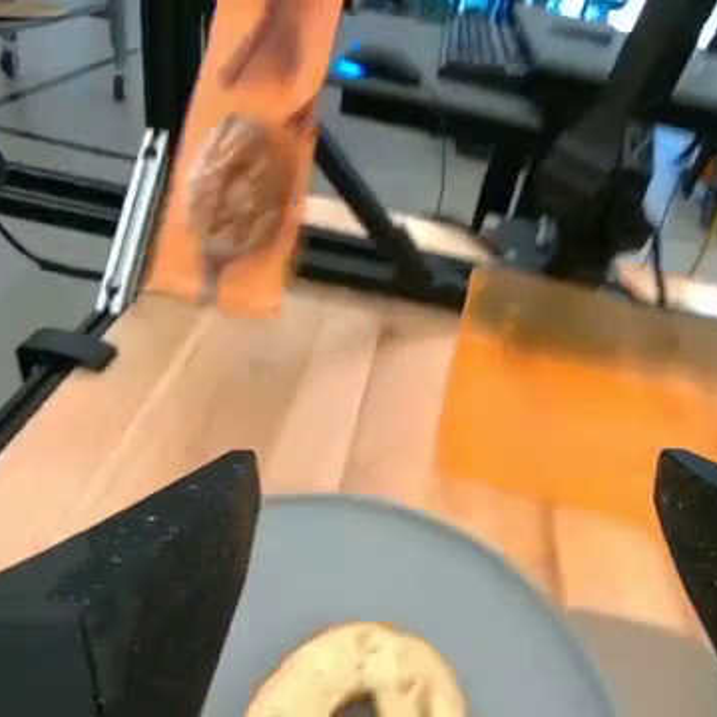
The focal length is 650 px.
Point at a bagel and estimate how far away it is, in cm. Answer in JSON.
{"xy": [359, 680], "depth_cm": 28.1}
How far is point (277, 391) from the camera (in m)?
0.458
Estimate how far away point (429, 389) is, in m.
0.493
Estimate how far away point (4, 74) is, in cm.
297.4
